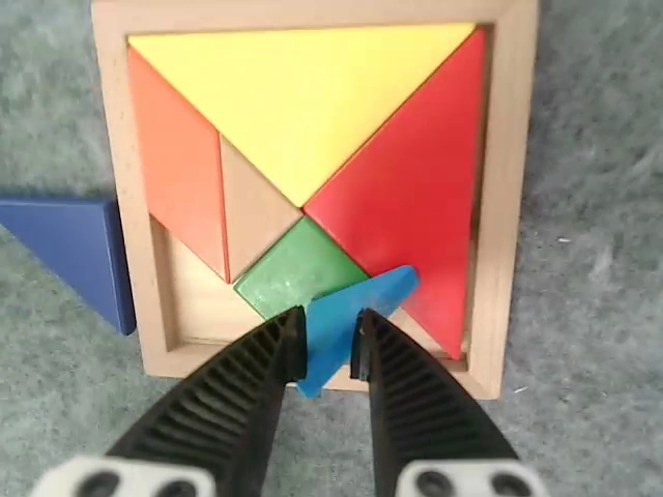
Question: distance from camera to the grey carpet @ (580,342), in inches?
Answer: roughly 6.1 in

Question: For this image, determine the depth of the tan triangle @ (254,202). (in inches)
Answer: roughly 6.1 in

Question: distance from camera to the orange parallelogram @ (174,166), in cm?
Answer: roughly 15.4 cm

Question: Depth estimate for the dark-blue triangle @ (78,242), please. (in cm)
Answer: roughly 16.6 cm

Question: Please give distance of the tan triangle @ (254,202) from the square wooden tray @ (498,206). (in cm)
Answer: roughly 7.8 cm

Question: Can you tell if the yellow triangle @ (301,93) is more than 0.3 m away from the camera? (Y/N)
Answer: N

